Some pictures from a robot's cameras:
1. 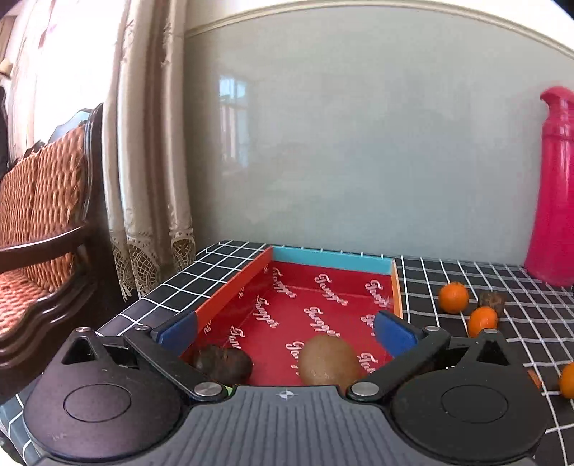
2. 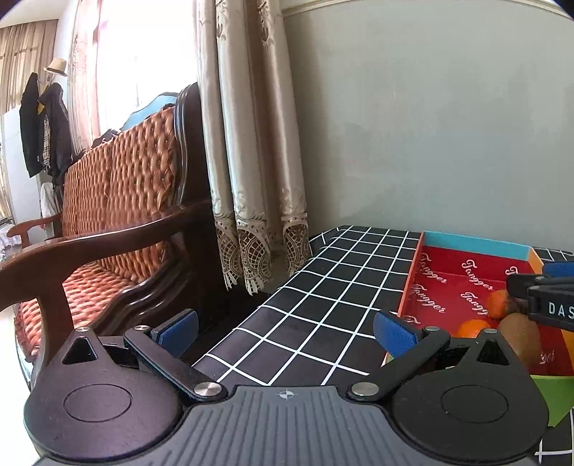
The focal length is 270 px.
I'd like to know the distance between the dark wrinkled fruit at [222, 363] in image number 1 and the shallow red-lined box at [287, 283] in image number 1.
A straight line from the dark wrinkled fruit at [222, 363] in image number 1 to the shallow red-lined box at [287, 283] in image number 1 would be 19.7 cm long.
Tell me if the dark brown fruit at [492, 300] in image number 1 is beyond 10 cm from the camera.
Yes
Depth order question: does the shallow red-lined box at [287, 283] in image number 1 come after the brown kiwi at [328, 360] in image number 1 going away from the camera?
Yes
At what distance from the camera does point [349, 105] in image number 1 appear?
Along the camera's viewing axis, point [349, 105] in image number 1 is 46.5 cm out.
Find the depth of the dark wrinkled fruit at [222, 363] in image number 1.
The image puts the dark wrinkled fruit at [222, 363] in image number 1 at a depth of 19.5 cm.
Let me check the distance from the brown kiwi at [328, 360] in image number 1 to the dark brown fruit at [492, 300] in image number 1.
Between the brown kiwi at [328, 360] in image number 1 and the dark brown fruit at [492, 300] in image number 1, the distance is 25.9 cm.
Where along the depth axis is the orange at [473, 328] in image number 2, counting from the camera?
The orange at [473, 328] in image number 2 sits 17.4 cm from the camera.
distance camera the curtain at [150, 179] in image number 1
The curtain at [150, 179] in image number 1 has a depth from the camera of 53.0 cm.
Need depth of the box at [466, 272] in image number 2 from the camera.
The box at [466, 272] in image number 2 sits 31.1 cm from the camera.
